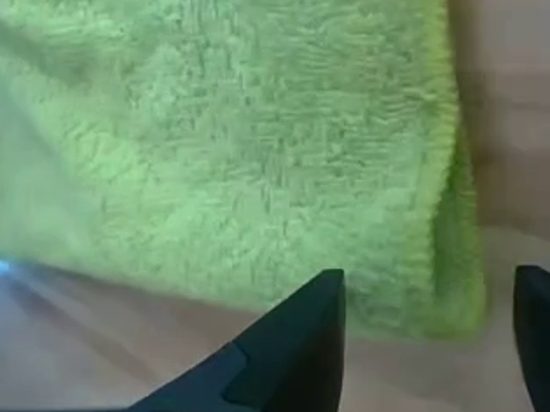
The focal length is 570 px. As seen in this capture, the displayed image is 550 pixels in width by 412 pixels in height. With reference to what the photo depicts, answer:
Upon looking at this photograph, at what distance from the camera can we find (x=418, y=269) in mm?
112

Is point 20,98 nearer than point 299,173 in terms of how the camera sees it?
No

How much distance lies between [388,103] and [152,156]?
0.089 metres

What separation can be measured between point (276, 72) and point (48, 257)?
0.485ft

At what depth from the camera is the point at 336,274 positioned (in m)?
0.103

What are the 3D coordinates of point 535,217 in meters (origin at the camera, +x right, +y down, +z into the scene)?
(0.048, 0.002, 0.098)

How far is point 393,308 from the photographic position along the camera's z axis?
12.0cm

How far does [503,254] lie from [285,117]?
5.9 centimetres

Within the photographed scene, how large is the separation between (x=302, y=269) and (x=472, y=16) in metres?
0.068

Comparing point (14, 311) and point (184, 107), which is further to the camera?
point (14, 311)

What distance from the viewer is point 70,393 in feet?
0.988

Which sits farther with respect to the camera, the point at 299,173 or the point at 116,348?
the point at 116,348

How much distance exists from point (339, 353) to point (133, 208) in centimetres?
11.0

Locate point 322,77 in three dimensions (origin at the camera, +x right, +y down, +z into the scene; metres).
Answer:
(0.010, -0.028, 0.124)

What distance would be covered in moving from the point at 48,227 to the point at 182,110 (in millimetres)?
100

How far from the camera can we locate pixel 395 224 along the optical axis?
11.5cm

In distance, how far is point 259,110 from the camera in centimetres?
14.1

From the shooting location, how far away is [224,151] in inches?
6.11

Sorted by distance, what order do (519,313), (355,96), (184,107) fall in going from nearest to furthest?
(519,313) < (355,96) < (184,107)

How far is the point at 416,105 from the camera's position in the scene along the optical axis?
0.360 feet

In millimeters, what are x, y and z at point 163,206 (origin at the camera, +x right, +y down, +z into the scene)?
(-32, 0, 179)

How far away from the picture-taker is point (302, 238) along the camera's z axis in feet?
0.447

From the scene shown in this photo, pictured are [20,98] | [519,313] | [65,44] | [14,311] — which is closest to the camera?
[519,313]
